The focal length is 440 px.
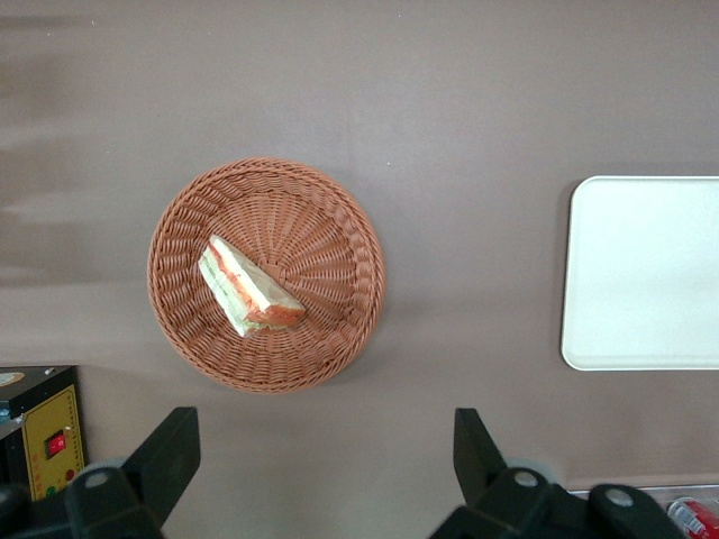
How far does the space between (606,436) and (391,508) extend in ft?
1.080

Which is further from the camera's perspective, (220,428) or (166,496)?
(220,428)

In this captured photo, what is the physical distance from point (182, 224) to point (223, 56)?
21.8 cm

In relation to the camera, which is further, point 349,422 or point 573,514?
point 349,422

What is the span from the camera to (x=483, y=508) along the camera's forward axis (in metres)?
0.091

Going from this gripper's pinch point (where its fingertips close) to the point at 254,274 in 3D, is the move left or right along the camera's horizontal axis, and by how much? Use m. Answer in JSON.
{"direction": "left", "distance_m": 0.115}

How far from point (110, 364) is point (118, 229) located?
19.0cm

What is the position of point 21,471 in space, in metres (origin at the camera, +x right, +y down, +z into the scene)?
(-0.396, 0.227, 0.505)

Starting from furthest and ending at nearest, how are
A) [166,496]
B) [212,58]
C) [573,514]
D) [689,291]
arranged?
[689,291] → [212,58] → [166,496] → [573,514]

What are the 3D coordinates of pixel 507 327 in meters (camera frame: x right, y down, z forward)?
(0.200, 0.072, 0.602)

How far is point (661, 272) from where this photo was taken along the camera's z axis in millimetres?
591

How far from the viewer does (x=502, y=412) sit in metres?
0.620

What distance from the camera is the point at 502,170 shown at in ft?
1.873

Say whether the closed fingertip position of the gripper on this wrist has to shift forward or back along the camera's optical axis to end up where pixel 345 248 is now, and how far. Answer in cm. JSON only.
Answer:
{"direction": "forward", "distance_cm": 40.8}

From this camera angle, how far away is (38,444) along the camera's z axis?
529mm

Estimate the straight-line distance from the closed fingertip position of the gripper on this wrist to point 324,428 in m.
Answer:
0.489

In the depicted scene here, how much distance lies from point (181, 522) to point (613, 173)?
0.786 metres

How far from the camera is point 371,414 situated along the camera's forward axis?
619mm

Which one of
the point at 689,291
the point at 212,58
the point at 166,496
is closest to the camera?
the point at 166,496

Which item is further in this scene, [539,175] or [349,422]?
[349,422]

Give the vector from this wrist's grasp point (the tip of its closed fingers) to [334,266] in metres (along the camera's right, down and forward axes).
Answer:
(-0.025, -0.064, 0.412)

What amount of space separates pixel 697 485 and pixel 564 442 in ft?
0.686

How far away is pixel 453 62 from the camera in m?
0.551

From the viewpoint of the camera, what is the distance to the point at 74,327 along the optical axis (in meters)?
0.598

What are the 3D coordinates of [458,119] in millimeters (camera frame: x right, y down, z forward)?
(124, -201, 561)

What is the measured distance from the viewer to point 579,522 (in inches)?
3.83

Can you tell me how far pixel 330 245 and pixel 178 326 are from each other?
221mm
